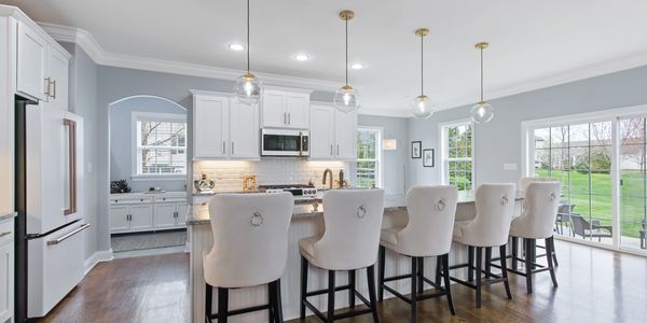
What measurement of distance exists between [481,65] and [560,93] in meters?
1.76

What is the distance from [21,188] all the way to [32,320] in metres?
1.07

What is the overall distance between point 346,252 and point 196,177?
3.24 metres

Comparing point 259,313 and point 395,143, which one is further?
point 395,143

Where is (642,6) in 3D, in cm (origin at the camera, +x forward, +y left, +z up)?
(293, -285, 138)

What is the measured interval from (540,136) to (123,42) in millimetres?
6317

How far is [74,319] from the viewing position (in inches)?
105

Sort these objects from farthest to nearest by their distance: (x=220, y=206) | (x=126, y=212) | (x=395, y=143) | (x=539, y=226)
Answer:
(x=395, y=143)
(x=126, y=212)
(x=539, y=226)
(x=220, y=206)

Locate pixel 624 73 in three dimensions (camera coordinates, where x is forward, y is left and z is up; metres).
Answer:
(4.41, -4.05, 1.18)

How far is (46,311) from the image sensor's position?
269 centimetres

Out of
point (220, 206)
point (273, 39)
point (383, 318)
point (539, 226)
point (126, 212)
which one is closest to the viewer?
point (220, 206)

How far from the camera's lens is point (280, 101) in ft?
16.3

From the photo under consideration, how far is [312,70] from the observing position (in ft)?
16.0

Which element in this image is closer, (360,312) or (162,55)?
(360,312)

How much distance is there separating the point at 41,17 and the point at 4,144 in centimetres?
164

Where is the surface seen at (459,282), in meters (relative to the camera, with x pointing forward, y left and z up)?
(2.89, -1.20, -1.07)

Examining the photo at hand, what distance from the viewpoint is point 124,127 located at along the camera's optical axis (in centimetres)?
609

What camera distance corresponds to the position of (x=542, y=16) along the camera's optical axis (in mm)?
3121

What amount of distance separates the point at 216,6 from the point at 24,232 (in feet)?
7.93

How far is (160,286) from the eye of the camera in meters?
3.35

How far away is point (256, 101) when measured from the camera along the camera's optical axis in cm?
296

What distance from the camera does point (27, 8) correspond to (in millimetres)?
3049

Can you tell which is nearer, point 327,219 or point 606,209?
point 327,219
